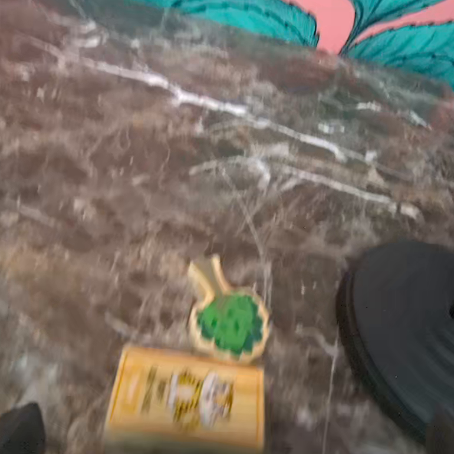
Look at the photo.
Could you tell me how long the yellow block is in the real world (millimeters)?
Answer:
61 mm
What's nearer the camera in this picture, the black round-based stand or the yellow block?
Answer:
the yellow block
